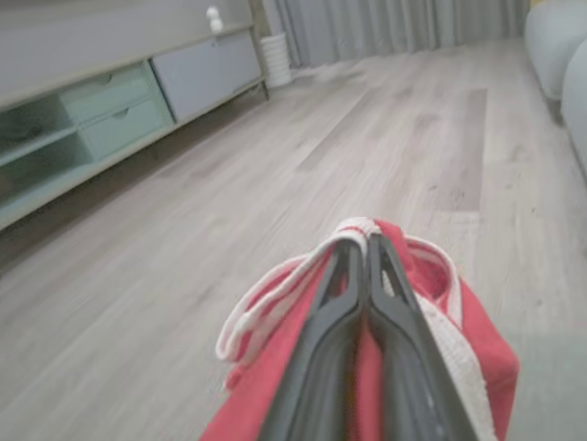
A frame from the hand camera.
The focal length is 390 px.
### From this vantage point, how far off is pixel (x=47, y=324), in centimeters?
114.6

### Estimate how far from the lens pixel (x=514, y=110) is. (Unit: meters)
1.555

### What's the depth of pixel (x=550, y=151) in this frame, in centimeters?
118.2

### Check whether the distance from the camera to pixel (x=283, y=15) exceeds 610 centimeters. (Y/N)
N

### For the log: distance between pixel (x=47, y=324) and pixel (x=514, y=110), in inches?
71.1

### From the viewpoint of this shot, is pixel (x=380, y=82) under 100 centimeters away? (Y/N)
N

